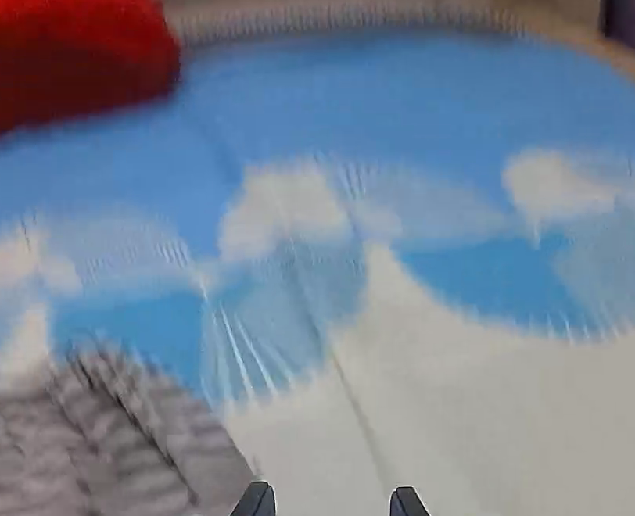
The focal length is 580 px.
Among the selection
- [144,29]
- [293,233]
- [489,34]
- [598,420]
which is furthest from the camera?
[489,34]

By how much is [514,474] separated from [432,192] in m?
0.345

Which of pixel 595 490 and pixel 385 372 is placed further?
pixel 385 372

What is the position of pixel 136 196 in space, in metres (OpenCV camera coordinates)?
(-0.195, -0.071, 0.616)

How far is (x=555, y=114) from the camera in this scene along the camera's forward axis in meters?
0.800

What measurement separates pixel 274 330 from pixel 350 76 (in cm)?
62.8

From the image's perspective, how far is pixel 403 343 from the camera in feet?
1.325

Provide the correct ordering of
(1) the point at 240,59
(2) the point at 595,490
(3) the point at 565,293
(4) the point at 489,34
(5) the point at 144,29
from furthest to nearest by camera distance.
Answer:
(4) the point at 489,34
(1) the point at 240,59
(5) the point at 144,29
(3) the point at 565,293
(2) the point at 595,490

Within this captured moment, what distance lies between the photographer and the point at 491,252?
19.64 inches

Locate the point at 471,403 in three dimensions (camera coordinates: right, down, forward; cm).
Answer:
(9.7, 9.0, 35.3)

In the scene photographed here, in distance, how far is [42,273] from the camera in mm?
507

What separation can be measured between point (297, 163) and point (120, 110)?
347 millimetres

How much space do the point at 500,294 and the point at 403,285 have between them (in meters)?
0.078

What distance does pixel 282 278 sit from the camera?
474mm

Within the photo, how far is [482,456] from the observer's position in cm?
31.7

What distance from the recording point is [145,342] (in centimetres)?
41.8

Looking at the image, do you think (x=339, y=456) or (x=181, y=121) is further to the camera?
(x=181, y=121)

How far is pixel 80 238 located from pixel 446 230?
1.161 feet

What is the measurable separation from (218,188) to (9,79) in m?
0.404

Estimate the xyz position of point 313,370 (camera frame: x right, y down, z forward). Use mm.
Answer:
(-2, 74, 385)

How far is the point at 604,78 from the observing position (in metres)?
0.973

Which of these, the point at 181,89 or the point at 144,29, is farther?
the point at 181,89

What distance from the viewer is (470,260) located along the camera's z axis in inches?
19.22
